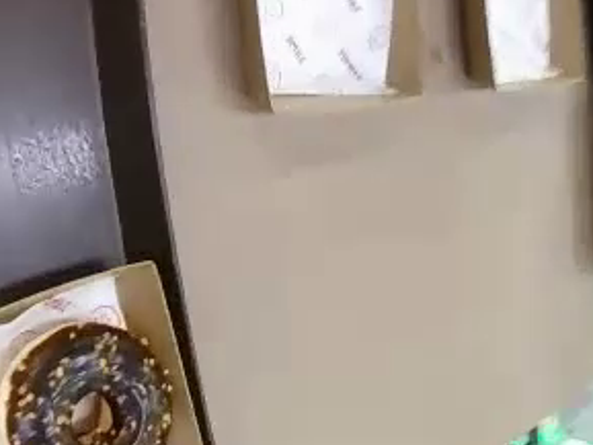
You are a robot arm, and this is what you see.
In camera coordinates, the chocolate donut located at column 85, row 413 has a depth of 35.1cm.
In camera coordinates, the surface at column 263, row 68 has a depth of 43.8cm.
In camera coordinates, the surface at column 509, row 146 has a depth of 62.4cm.
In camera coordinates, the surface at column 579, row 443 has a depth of 92.6cm.
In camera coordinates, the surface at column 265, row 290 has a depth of 46.6cm.
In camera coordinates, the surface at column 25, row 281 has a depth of 36.3cm.
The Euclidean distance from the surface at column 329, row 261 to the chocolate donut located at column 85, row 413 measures 20.5cm.
